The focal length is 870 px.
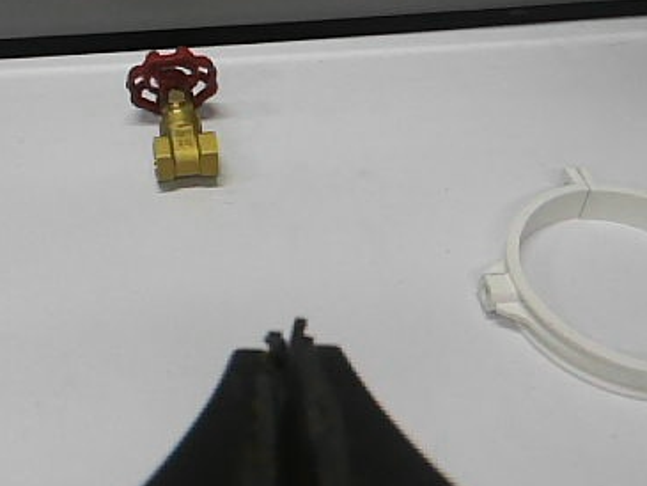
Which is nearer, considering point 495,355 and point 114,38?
point 495,355

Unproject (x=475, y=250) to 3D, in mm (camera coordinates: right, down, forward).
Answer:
(79, 4, 454)

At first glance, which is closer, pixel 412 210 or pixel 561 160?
pixel 412 210

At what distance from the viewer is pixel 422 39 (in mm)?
585

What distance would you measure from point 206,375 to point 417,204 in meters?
0.156

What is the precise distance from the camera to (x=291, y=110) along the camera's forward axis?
1.713 ft

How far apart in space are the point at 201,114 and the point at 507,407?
247mm

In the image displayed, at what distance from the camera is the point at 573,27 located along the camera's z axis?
1.990ft

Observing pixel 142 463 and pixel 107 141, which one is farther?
pixel 107 141

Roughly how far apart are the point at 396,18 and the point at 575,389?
0.295 meters

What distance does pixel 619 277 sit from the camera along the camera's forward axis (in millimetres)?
450

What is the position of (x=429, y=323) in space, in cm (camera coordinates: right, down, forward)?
(5.0, 3.8, 41.8)

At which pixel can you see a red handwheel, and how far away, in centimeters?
(149, 86), 49.2 centimeters

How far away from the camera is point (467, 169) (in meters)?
0.497

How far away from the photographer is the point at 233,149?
1.616 feet

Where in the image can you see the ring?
(598, 360)

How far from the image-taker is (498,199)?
482 millimetres

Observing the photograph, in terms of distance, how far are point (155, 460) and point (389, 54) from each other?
0.323 m

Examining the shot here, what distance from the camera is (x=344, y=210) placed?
1.530 ft
